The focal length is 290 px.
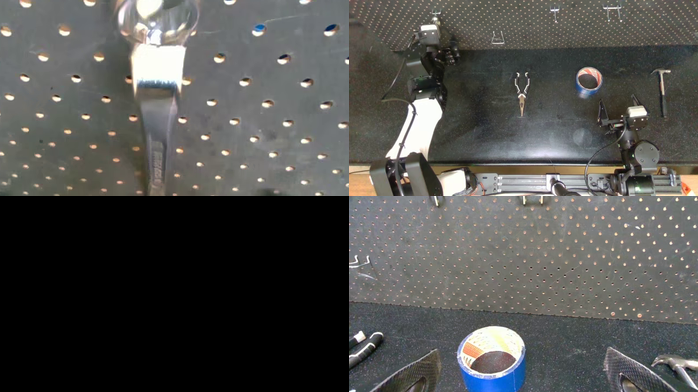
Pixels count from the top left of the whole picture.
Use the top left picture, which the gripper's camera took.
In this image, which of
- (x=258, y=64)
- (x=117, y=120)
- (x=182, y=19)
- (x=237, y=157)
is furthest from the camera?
(x=237, y=157)

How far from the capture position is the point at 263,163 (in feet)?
0.572

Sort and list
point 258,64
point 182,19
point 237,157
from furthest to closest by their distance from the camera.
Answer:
point 237,157 > point 258,64 > point 182,19

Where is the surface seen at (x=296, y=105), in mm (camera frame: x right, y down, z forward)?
(55, 4, 142)

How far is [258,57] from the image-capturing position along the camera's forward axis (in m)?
0.124

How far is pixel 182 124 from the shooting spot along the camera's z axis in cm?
15.2

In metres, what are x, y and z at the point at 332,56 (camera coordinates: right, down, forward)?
(0.062, -0.016, 0.124)

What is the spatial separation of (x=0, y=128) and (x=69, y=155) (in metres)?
0.044

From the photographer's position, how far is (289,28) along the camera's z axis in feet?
0.378

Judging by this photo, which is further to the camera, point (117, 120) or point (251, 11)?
point (117, 120)

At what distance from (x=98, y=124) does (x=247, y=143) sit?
0.082 m

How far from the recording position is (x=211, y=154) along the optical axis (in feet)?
0.554

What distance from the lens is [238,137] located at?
0.158m

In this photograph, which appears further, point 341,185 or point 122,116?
point 341,185

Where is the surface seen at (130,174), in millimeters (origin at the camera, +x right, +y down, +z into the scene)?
(-29, 51, 184)

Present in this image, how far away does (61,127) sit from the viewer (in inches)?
6.01

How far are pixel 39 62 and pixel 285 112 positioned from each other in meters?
0.118

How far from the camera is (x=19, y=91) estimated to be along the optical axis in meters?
0.133

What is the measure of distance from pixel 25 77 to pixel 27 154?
0.067 m

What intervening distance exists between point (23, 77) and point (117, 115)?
1.99 inches

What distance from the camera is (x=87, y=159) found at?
0.570ft

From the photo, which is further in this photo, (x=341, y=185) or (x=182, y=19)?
(x=341, y=185)

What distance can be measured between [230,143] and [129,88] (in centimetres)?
6.5
